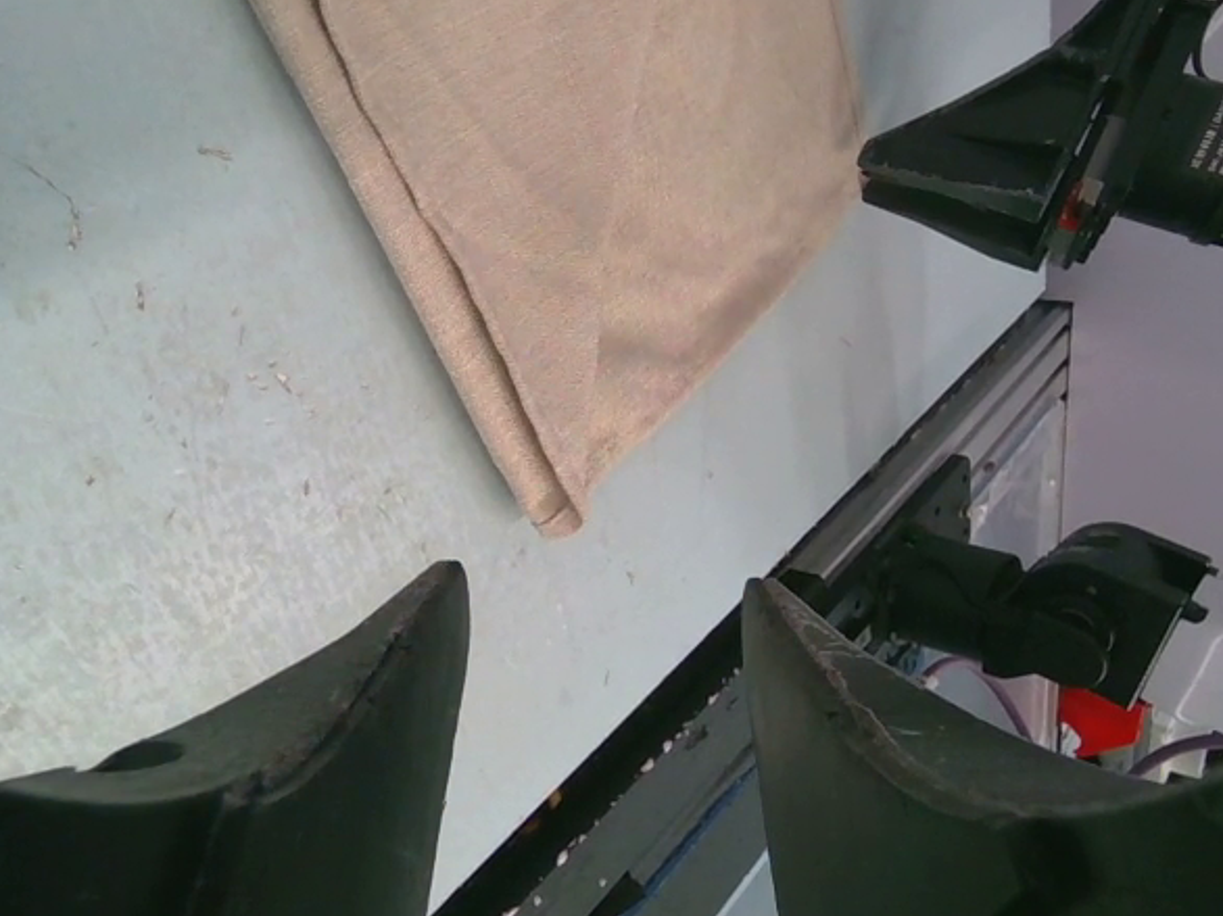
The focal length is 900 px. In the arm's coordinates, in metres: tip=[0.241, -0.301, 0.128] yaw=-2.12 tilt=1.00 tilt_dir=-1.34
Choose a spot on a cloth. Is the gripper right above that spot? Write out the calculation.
Cloth: pixel (593, 138)
Going straight down, the gripper lands at: (254, 481)
Gap right in the picture ~ 0.117 m
Gap up in the picture ~ 0.092 m
Picture right, in the arm's axes = (cos(yaw), sin(yaw)) = (cos(-2.12), sin(-2.12)) = (-0.522, -0.853)
Picture up, in the arm's axes = (-sin(yaw), cos(yaw)) = (0.853, -0.522)
Move = gap right * picture right + gap up * picture up = 0.117 * (-0.522, -0.853) + 0.092 * (0.853, -0.522) = (0.017, -0.148) m
New position = tip + move = (0.241, -0.301) + (0.017, -0.148) = (0.258, -0.449) m
Distance to move = sqrt(0.017**2 + (-0.148)**2) = 0.149 m
Lined up (within 0.02 m)? 0.149 >= 0.02, so no
